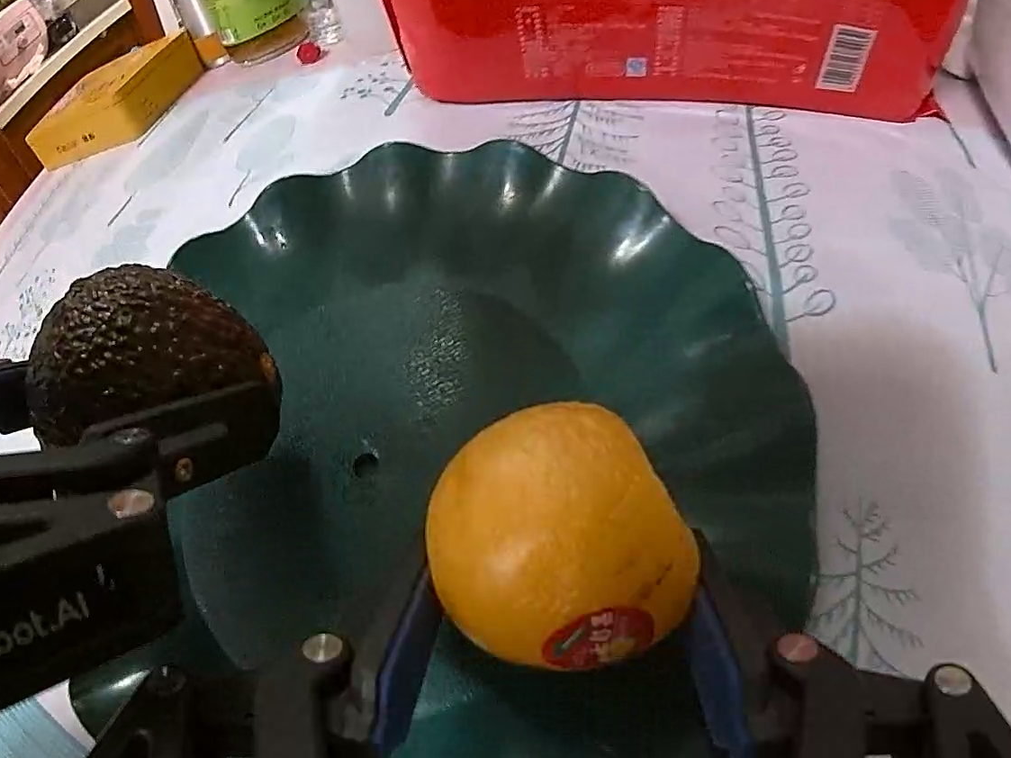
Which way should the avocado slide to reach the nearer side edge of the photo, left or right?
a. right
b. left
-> b
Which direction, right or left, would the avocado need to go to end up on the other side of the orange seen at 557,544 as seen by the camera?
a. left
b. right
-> b
